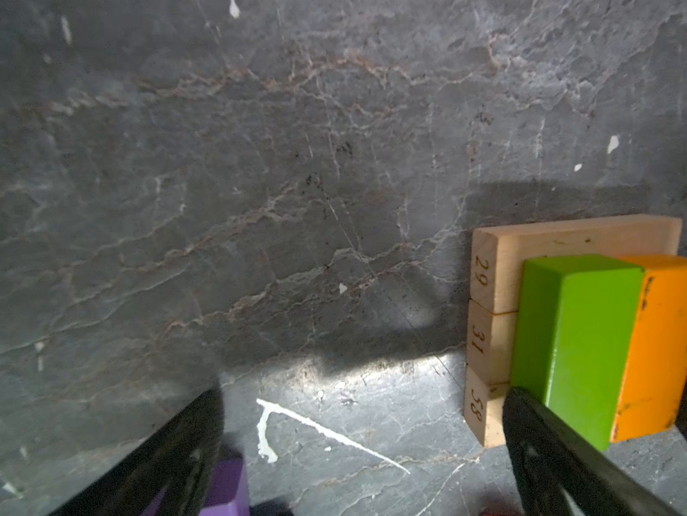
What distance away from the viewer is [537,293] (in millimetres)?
83

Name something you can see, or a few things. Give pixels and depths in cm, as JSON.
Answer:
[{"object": "orange block", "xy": [667, 339], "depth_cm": 8.6}, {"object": "green block", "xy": [578, 339], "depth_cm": 8.0}]

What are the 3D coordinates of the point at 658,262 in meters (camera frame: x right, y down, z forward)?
(0.100, 0.001, 0.084)

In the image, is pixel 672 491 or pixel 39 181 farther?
pixel 672 491

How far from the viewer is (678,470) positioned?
14.9cm

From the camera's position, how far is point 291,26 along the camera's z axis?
0.08m

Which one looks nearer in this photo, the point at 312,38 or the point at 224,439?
the point at 312,38

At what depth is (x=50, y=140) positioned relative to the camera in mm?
78

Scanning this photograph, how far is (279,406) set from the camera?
105mm

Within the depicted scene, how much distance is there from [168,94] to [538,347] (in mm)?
124

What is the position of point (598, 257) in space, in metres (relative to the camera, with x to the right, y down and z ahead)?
(0.082, 0.000, 0.087)

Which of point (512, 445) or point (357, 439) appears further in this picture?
point (357, 439)

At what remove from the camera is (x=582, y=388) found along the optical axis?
0.09 metres

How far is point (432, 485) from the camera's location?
0.12m

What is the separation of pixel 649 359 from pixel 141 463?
5.74 inches

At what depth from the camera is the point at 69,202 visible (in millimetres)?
82

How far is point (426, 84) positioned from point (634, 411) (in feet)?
0.40

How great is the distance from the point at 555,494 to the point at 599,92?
0.12 meters
